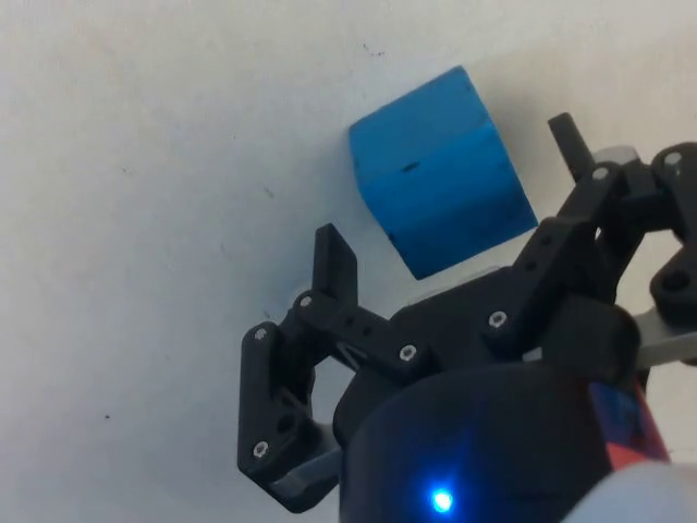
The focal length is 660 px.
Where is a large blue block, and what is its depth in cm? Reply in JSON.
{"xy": [440, 174], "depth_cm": 22.1}
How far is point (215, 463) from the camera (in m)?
0.398
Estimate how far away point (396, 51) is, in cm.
24.7
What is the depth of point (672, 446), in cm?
41.7
